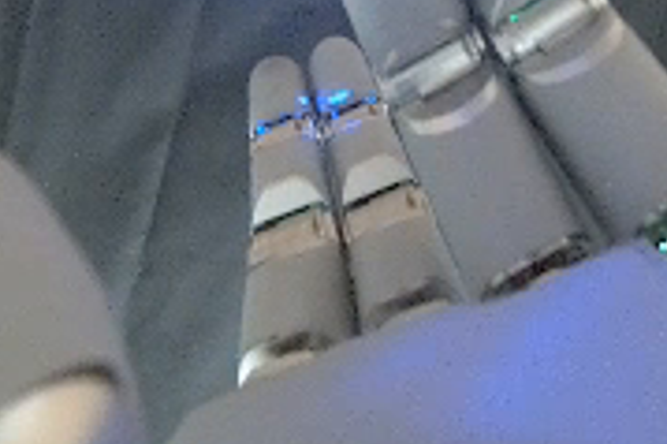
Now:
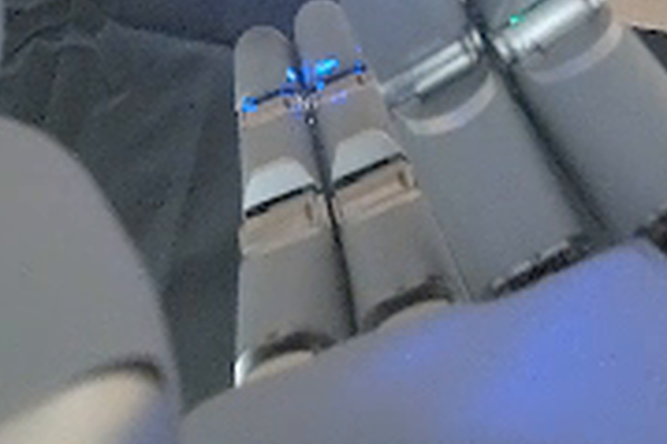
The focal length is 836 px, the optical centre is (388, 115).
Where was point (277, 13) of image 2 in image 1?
out of view
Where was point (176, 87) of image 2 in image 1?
out of view
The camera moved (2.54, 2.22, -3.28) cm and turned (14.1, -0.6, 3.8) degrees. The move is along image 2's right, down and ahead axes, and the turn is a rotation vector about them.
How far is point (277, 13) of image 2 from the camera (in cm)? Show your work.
Match in image 1: out of view, so can't triangulate
Depth by eye ≈ 57.1 cm
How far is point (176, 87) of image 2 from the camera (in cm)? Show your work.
Match in image 1: out of view, so can't triangulate
Depth by eye ≈ 56.7 cm
